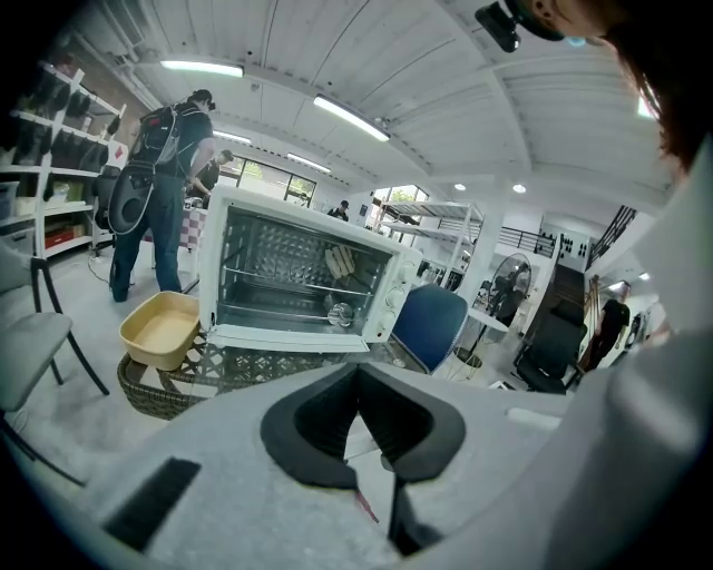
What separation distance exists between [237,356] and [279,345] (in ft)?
0.275

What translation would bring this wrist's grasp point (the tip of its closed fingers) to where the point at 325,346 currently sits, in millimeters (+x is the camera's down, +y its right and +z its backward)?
(89, -75, -229)

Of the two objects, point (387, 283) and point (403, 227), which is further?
point (403, 227)

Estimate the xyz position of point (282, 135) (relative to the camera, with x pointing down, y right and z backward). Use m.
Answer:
(-3.380, -1.743, -2.999)

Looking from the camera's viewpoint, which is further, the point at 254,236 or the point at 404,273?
the point at 254,236

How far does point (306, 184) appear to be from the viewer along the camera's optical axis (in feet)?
14.420

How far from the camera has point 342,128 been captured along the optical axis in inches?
101.23

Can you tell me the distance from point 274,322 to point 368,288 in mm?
232

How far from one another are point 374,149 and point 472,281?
10.654 ft

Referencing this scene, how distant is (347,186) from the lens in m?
4.818

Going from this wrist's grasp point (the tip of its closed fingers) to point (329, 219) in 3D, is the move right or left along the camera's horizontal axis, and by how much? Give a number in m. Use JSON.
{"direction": "left", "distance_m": 0.055}

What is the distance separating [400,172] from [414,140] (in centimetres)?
139.0

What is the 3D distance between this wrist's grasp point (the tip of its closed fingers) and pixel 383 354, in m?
0.363

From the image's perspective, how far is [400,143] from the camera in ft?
8.180

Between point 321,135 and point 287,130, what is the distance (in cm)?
83.5

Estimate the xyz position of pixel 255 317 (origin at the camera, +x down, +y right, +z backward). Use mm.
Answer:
(82, -219, -326)

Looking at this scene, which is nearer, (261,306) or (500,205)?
(261,306)

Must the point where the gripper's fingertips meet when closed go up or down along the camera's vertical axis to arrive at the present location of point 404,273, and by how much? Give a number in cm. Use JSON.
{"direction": "up", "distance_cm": 6.8}

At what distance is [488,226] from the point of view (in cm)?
206.0

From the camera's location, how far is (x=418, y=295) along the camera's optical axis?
2.897 ft

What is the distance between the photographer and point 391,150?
2939 millimetres

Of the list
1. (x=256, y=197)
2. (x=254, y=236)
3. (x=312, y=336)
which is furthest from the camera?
(x=254, y=236)

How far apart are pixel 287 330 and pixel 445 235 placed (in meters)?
2.592

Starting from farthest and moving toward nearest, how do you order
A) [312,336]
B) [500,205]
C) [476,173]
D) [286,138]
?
1. [286,138]
2. [476,173]
3. [500,205]
4. [312,336]

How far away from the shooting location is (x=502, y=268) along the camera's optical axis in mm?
1744

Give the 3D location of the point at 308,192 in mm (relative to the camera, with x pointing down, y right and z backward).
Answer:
(-2572, -1436, -4475)

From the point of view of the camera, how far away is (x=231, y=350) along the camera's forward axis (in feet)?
0.882
